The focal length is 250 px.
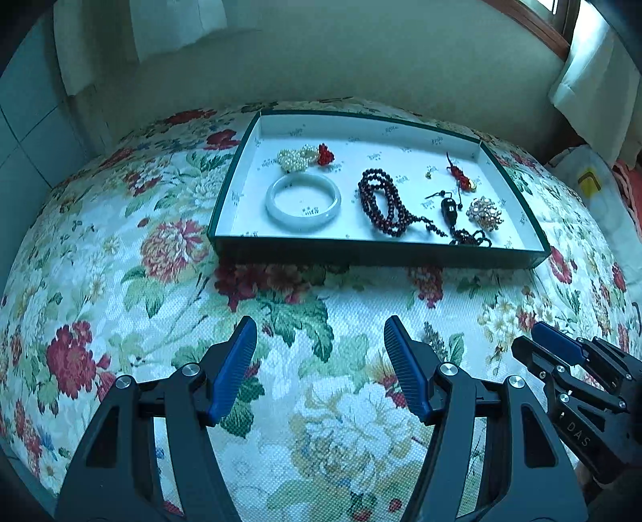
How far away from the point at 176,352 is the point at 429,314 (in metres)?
0.189

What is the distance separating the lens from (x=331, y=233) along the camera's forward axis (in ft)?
0.680

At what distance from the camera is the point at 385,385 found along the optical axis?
0.474 ft

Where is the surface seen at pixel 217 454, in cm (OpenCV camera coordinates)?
(-6.5, 12.3, 11.0)

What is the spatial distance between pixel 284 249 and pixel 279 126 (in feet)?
0.671

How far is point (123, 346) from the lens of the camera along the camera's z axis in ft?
0.455

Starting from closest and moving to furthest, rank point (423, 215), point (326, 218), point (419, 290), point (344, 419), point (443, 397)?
point (443, 397)
point (344, 419)
point (419, 290)
point (326, 218)
point (423, 215)

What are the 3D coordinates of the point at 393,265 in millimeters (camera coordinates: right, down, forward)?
(58, 4, 193)

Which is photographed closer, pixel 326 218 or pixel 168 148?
pixel 326 218

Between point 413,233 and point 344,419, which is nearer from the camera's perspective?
point 344,419

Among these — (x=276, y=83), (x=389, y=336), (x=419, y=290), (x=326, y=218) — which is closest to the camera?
(x=389, y=336)

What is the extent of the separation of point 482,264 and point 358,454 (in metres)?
0.186

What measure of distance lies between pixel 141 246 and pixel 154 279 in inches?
1.75

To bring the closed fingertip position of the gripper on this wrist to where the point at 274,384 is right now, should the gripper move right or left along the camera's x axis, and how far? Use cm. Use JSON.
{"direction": "left", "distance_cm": 2.9}

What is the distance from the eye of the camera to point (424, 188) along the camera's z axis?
25.3 cm

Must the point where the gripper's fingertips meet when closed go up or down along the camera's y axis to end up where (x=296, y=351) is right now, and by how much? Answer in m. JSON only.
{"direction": "down", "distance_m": 0.026}

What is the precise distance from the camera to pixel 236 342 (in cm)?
9.4

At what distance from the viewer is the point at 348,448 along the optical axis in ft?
0.395

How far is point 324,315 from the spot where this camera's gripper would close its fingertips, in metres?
0.040

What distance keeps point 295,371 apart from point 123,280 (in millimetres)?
170

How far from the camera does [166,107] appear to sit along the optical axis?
0.401 meters

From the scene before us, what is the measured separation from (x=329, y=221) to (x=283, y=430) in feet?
0.550

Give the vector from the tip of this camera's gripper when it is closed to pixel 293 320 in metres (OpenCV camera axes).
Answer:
(-0.019, 0.007, 0.036)

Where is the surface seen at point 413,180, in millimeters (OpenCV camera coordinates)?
(106, -90, 259)

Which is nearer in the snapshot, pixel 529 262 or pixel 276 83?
pixel 529 262

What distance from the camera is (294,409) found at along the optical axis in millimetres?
133

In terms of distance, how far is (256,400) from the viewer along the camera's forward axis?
0.135 meters
